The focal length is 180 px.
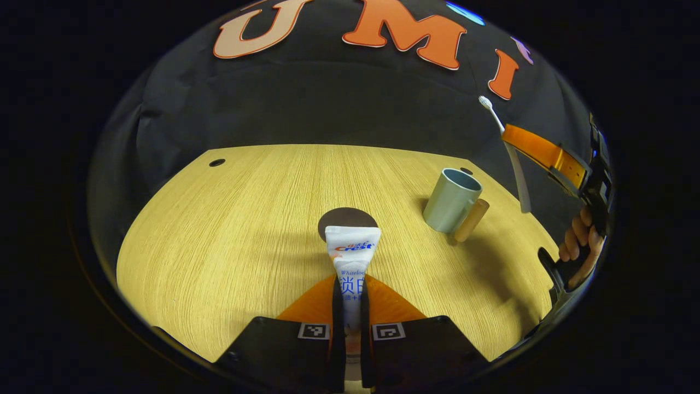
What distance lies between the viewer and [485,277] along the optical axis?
0.213m

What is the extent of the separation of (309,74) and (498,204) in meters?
0.734

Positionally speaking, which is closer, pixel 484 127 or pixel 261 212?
pixel 261 212

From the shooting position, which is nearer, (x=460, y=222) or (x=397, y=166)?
(x=460, y=222)

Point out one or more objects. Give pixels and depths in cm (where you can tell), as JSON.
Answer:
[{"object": "grey-blue cup", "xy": [452, 200], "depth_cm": 25.7}, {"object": "white toothbrush", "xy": [519, 179]}, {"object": "wooden desktop", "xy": [230, 230], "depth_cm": 25.8}, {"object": "dark round coaster", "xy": [348, 218], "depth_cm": 31.7}, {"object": "white toothpaste tube", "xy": [351, 254]}]

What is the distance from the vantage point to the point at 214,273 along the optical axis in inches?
7.25

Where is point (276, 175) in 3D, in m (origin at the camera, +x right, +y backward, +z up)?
(-0.186, -0.414, 0.073)

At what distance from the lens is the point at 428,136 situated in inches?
22.82

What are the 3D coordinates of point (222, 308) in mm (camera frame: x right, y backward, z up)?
(-171, -143, -163)

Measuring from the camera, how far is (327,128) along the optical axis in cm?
53.7

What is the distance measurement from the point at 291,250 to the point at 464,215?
29.4 centimetres

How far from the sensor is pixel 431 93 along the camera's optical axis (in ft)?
1.452

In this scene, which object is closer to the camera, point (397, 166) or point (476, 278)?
point (476, 278)

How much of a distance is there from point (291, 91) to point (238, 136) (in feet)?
0.884

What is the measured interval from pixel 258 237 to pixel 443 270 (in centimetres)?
30.9

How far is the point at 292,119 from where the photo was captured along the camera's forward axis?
19.68 inches

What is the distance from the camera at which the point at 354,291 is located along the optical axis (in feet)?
0.366

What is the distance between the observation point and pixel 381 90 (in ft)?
1.458
